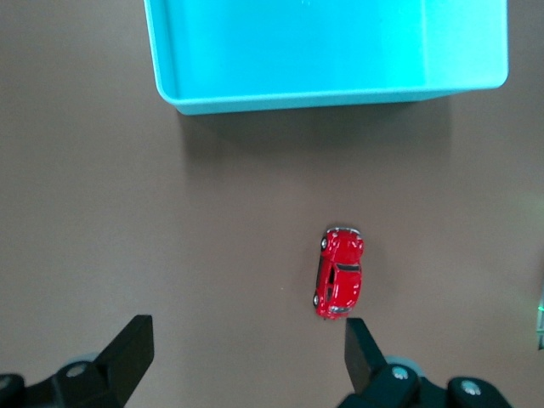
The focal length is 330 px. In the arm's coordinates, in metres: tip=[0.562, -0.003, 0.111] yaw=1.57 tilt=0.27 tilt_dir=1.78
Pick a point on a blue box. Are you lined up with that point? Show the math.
Blue box: pixel (229, 55)
Where the gripper would land: (215, 253)
Gap right in the picture ≈ 0.016 m
Gap up in the picture ≈ 0.195 m
Picture right, in the arm's axes = (cos(yaw), sin(yaw)) = (cos(1.57), sin(1.57)) = (0.001, 1.000)
Picture up, in the arm's axes = (-sin(yaw), cos(yaw)) = (-1.000, 0.001)
Move = gap right × picture right + gap up × picture up = 0.016 × (0.001, 1.000) + 0.195 × (-1.000, 0.001) = (-0.195, 0.016) m
Goal = tip + move = (0.562, -0.003) + (-0.195, 0.016) = (0.367, 0.013) m
Distance to move = √((-0.195)² + 0.016²) = 0.196 m
Lined up (within 0.02 m)? 0.196 ≥ 0.02, so no
